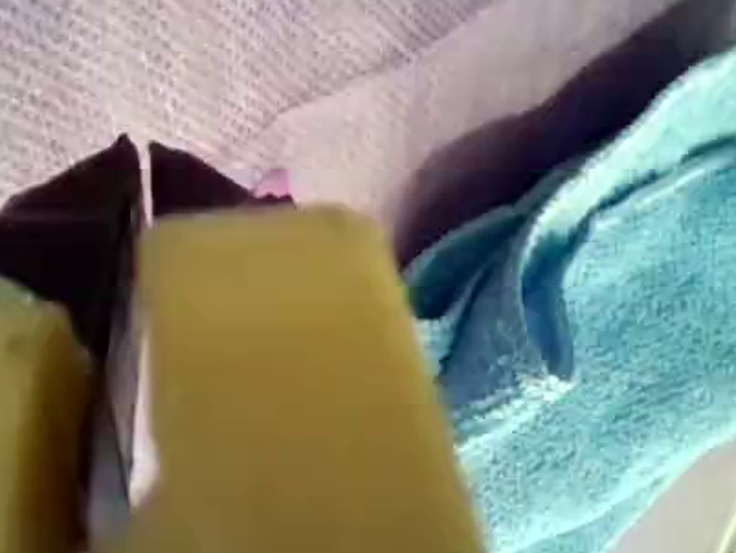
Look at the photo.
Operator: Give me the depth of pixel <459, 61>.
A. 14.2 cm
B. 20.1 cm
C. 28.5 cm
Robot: A. 14.2 cm
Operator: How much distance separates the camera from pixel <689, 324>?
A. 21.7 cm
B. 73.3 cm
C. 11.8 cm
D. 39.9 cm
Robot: A. 21.7 cm
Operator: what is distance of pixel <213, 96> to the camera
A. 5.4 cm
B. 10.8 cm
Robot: B. 10.8 cm
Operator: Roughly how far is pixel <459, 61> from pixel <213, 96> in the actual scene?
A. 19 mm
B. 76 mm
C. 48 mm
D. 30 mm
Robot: C. 48 mm
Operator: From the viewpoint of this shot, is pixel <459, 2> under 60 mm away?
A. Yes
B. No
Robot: B. No
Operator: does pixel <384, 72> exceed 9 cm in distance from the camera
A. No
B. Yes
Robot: B. Yes
